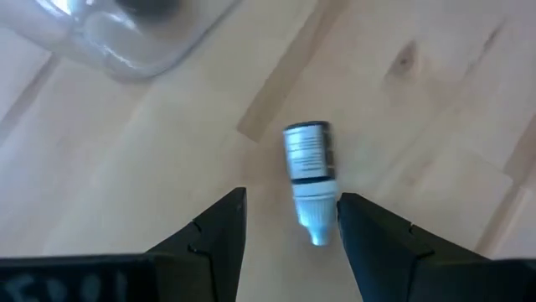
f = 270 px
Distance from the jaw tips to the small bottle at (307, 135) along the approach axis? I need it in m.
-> 0.008 m.
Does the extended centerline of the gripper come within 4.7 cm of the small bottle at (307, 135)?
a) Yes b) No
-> a)
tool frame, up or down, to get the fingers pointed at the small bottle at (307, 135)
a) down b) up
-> b)
